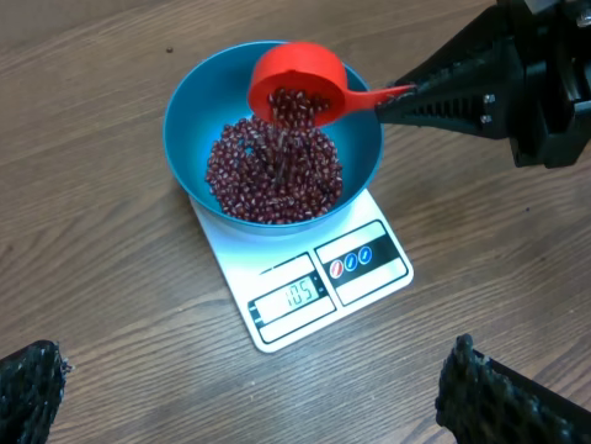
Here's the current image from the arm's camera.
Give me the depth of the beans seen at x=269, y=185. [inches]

13.5

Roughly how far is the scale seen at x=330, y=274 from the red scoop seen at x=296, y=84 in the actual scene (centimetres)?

16.9

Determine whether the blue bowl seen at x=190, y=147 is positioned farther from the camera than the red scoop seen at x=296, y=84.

yes

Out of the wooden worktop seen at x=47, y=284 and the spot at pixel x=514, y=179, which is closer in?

wooden worktop seen at x=47, y=284

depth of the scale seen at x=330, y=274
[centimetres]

34.8

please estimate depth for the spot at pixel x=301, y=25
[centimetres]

48.3

